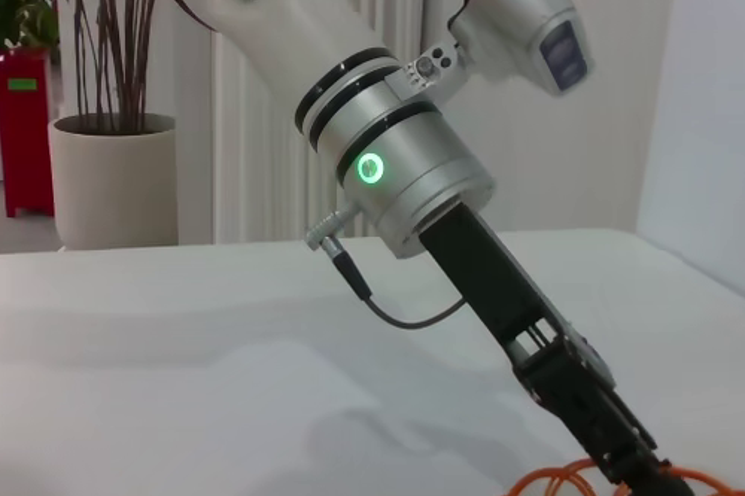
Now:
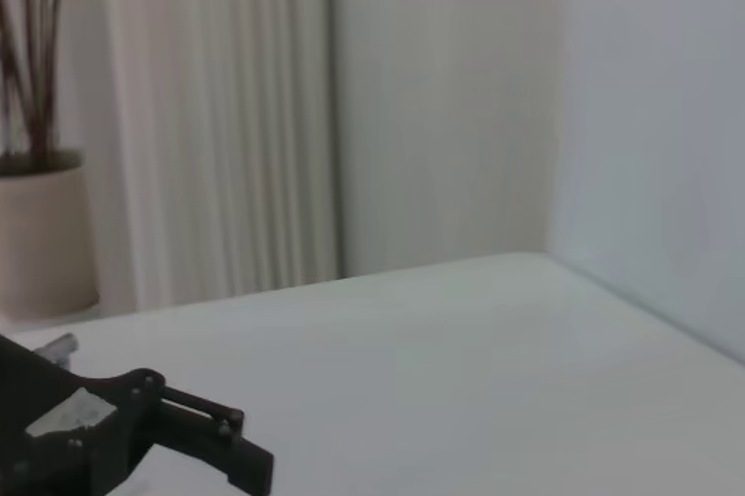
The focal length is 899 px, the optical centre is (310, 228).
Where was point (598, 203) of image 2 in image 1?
[690, 186]
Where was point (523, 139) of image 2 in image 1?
[614, 130]
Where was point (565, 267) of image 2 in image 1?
[651, 246]
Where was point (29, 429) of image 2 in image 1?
moved
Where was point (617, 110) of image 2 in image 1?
[719, 98]
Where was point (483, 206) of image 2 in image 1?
[565, 194]
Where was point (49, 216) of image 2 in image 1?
[134, 176]
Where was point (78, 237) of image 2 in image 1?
[158, 198]
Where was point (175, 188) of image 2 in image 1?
[260, 156]
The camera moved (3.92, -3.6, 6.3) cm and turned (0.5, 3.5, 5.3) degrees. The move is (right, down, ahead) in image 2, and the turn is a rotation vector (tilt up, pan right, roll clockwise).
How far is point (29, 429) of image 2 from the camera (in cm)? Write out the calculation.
Same point in image 1: it moved, so can't triangulate
Estimated depth: about 35.3 cm
